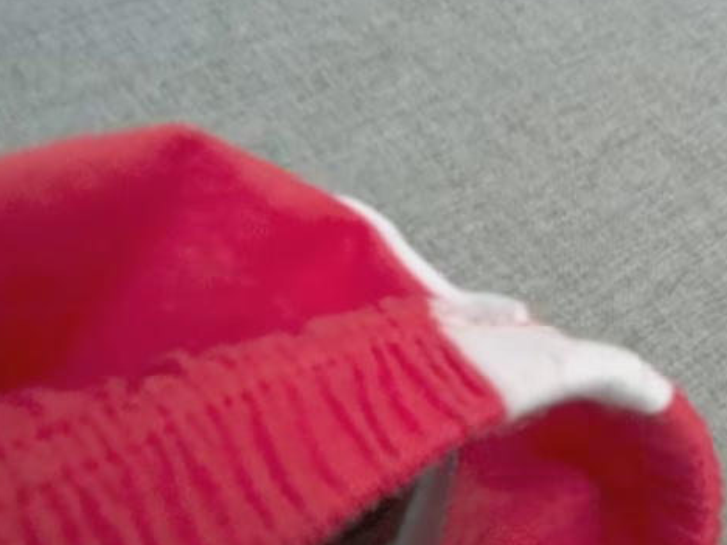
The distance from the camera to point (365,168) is 0.145 m.
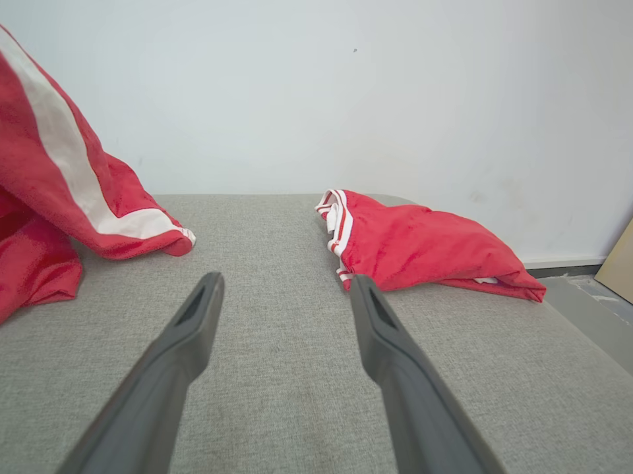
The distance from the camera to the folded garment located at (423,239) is 0.310 m.
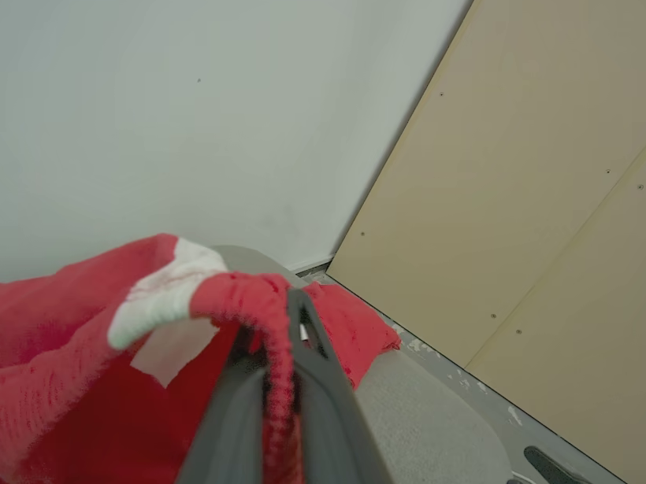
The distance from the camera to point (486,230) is 1.255 m.
